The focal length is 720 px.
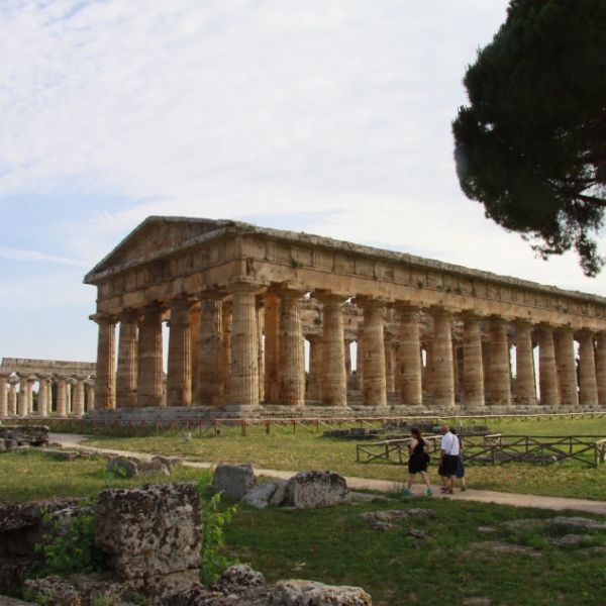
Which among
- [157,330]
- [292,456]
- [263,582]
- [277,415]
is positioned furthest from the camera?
[157,330]

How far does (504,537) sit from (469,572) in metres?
1.66

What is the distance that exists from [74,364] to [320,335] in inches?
1197

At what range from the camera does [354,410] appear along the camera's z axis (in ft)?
113

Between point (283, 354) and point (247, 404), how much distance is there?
11.5 feet

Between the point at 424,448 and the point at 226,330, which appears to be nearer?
the point at 424,448

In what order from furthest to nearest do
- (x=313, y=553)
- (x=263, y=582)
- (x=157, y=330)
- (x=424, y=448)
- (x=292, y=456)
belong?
1. (x=157, y=330)
2. (x=292, y=456)
3. (x=424, y=448)
4. (x=313, y=553)
5. (x=263, y=582)

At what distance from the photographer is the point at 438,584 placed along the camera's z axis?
7.13 m

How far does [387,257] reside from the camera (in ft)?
119

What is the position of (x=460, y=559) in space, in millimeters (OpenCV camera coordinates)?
(1749, 2852, 7992)

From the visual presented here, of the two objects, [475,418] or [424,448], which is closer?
[424,448]

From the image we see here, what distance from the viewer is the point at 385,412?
115 feet

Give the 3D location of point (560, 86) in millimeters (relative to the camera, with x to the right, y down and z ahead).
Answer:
(5256, -4430, 14672)

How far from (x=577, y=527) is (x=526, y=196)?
9078 millimetres

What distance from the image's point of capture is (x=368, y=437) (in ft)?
78.5

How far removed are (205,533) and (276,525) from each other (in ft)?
10.9

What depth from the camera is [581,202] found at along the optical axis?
16.8 m

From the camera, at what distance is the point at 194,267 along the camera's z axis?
111 feet

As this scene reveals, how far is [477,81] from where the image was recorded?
16.9 metres

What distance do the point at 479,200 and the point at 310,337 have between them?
31.5m

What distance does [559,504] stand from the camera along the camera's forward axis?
11.3 m

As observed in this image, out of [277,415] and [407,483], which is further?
[277,415]

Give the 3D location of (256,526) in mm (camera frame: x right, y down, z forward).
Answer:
(-649, 3091, 9914)
